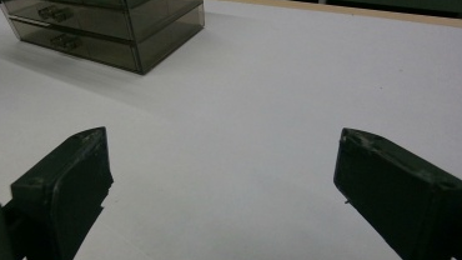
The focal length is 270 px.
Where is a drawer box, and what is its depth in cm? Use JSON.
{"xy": [103, 11], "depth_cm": 25.9}
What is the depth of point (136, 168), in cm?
19.5
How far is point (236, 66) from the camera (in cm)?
28.5
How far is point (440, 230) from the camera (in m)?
0.062
